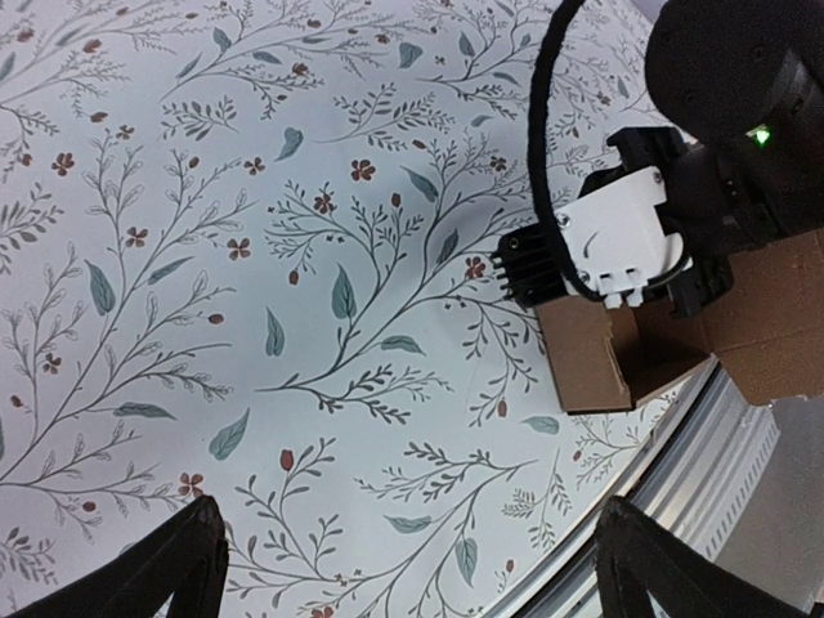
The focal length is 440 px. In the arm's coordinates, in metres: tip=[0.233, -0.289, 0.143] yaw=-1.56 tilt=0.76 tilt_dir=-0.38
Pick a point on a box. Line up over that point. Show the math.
Box: pixel (613, 359)
Where the gripper would land: (320, 463)
Offset right in the picture ~ 0.150 m
Offset up in the picture ~ 0.054 m
Picture right, in the arm's axes = (cos(yaw), sin(yaw)) = (cos(-1.56), sin(-1.56)) = (0.011, -1.000)
Picture up, in the arm's axes = (-sin(yaw), cos(yaw)) = (1.000, 0.011)
Move = offset right * picture right + offset up * picture up = 0.150 * (0.011, -1.000) + 0.054 * (1.000, 0.011) = (0.056, -0.149) m
New position = tip + move = (0.233, -0.289) + (0.056, -0.149) = (0.289, -0.438) m
Length of the move = sqrt(0.056**2 + (-0.149)**2) = 0.159 m
Lined up before the move (within 0.02 m)? 0.159 >= 0.02, so no
